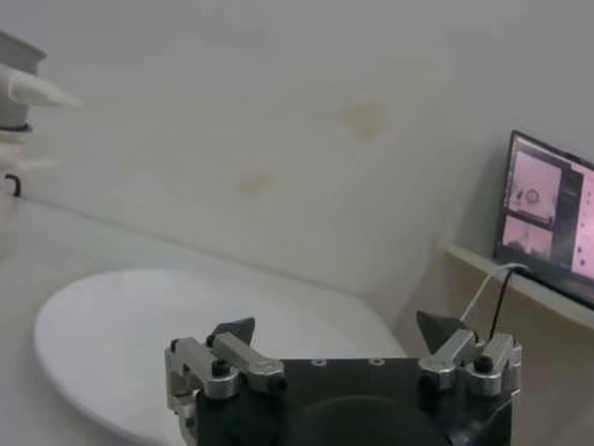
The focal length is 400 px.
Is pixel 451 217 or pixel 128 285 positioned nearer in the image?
pixel 128 285

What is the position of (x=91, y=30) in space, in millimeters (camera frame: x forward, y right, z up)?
(657, -328, 306)

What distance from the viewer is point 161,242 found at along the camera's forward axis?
69.0 cm

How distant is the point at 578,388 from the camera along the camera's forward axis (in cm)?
88.1

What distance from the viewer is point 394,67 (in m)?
0.722

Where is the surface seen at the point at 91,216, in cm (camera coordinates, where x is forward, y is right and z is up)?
(68.9, -34.5, 1.1)

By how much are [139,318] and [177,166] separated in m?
0.353

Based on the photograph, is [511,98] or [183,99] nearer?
[183,99]

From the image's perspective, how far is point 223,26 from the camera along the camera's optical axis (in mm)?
675

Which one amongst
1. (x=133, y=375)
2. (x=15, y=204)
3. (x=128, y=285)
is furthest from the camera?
(x=15, y=204)

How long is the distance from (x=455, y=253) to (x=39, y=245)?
664 millimetres

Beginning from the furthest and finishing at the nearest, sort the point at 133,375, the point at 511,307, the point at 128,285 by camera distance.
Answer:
1. the point at 511,307
2. the point at 128,285
3. the point at 133,375

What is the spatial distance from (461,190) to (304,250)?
335mm

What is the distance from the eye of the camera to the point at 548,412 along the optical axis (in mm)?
880

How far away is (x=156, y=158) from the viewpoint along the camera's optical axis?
693 millimetres

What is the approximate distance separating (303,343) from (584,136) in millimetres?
750

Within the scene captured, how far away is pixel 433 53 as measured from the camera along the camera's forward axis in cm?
72.7

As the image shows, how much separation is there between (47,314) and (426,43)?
2.342ft

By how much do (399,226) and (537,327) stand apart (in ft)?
1.310

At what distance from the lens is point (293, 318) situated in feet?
1.718

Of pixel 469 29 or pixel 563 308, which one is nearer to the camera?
pixel 563 308

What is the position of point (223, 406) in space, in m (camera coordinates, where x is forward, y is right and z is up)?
(0.139, -0.026, -0.064)

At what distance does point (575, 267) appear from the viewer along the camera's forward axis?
28.66 inches
